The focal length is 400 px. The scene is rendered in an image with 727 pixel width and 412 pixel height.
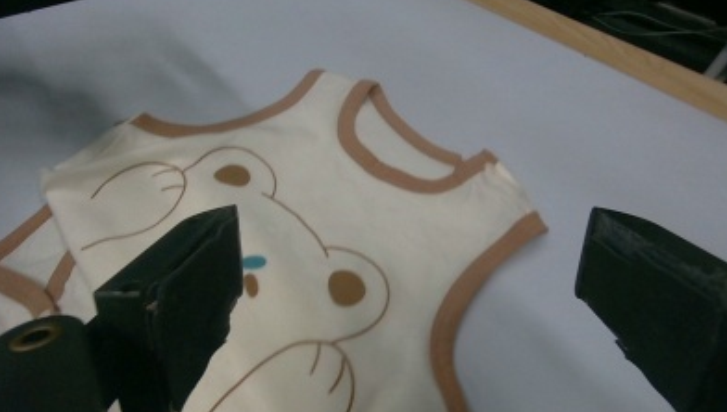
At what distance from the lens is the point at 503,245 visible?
0.232 metres

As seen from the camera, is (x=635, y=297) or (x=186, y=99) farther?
(x=186, y=99)

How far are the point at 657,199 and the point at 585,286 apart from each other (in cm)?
22.2

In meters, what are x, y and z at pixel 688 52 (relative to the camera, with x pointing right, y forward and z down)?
(1.250, 1.518, -0.588)

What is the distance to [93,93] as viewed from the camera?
1.063 feet

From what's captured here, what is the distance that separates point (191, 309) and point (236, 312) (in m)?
0.145

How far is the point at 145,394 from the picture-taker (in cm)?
6.2

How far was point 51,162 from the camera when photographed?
0.275 meters

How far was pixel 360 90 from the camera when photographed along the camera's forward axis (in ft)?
1.061

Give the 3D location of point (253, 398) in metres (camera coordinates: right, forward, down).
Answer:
(-0.049, 0.181, 0.086)

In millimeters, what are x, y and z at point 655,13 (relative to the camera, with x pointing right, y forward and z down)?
(1262, 1710, -830)

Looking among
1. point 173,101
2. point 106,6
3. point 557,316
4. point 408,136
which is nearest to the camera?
point 557,316

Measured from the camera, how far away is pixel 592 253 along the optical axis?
8.6 cm

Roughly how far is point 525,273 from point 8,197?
1.045ft

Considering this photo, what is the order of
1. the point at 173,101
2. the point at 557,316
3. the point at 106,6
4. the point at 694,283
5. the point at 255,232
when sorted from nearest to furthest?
1. the point at 694,283
2. the point at 557,316
3. the point at 255,232
4. the point at 173,101
5. the point at 106,6

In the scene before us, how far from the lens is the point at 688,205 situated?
255 millimetres

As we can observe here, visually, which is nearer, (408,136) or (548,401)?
(548,401)

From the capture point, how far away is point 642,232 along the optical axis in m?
0.076

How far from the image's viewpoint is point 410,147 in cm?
28.4

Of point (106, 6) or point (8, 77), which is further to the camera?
point (106, 6)

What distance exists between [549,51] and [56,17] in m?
0.484

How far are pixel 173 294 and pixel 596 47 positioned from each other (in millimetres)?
483

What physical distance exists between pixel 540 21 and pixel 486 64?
0.158m
